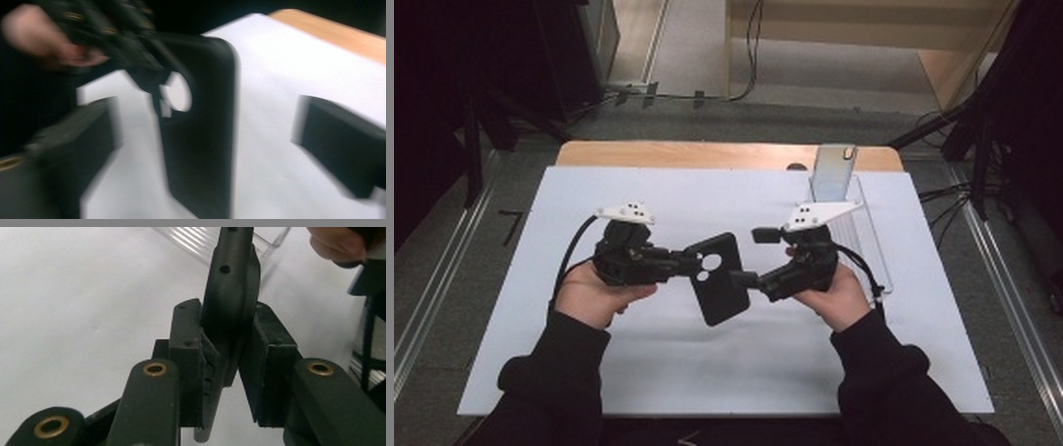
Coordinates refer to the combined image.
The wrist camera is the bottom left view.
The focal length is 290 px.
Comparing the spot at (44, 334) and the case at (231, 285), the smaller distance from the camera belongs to the case at (231, 285).
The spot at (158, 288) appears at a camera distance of 31.7cm.
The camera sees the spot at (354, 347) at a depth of 38.5cm.
